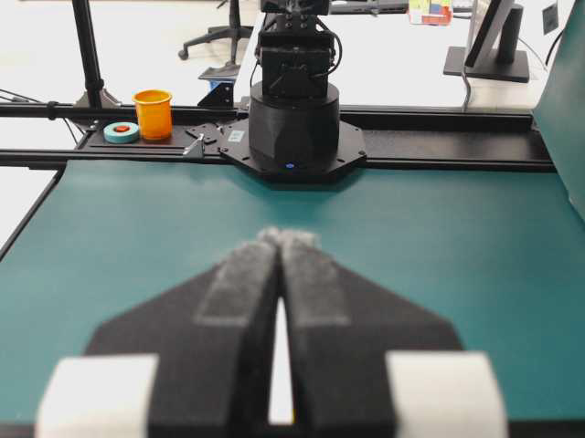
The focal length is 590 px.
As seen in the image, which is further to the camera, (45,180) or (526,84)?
(526,84)

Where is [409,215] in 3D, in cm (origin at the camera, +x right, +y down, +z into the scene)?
(14.8, -1.5, 72.1)

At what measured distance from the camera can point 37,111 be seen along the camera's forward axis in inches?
38.67

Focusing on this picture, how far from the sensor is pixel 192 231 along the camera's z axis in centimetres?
68.5

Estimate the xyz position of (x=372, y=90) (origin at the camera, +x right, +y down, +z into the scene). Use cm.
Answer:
(15.8, -25.7, 110.8)

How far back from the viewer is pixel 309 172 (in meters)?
0.766

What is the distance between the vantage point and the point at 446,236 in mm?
685

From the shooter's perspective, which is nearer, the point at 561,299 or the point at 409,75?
the point at 561,299

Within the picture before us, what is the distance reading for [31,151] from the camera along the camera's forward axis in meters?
0.842

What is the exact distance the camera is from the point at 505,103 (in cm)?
104.0

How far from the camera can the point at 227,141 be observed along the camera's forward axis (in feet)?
2.780

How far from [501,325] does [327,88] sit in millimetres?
355

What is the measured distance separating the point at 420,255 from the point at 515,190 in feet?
0.726

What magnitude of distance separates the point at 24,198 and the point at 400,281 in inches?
18.87

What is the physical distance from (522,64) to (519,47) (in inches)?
6.23

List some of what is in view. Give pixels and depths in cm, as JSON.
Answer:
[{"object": "orange cup", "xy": [153, 113], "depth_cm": 87.8}]

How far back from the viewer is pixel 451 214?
726 millimetres

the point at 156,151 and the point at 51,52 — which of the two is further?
the point at 51,52
